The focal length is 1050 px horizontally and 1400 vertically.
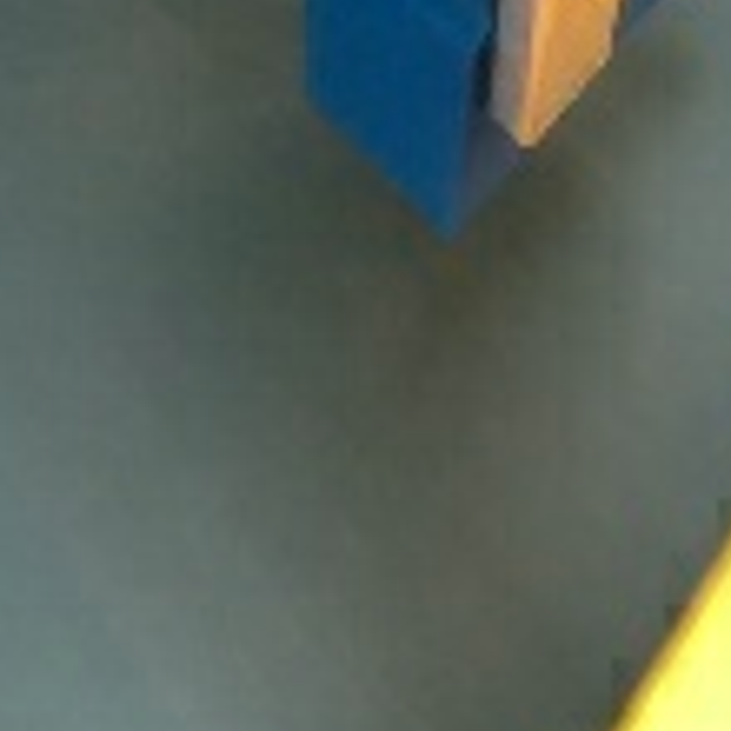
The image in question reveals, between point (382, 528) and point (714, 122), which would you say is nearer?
point (382, 528)

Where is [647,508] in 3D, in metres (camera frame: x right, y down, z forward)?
(0.052, 0.020, 0.196)

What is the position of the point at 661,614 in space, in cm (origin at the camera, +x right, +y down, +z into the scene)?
(5.2, 3.3, 18.9)

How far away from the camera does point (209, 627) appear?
186mm

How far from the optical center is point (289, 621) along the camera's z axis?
18.6 cm

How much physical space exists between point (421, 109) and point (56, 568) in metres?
0.090

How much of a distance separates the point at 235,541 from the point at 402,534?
0.030m

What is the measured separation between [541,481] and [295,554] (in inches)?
1.84

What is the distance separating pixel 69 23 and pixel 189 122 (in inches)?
1.46

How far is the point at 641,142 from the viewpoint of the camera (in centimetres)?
22.8

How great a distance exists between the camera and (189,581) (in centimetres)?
18.9

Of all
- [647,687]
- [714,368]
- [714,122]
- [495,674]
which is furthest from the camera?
[714,122]

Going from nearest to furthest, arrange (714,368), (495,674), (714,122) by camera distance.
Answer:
(495,674), (714,368), (714,122)

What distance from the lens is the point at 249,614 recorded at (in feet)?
0.612

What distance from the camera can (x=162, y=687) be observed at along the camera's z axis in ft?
0.596

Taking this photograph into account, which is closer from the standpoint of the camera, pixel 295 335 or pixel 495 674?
pixel 495 674

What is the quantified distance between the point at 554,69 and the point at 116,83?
12.3cm

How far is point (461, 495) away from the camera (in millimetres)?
196

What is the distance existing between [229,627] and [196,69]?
0.097m

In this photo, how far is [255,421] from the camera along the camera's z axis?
0.657ft

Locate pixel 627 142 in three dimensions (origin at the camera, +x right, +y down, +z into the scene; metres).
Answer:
(0.058, -0.037, 0.228)

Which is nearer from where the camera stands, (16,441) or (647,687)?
(647,687)

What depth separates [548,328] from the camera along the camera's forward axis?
210 mm
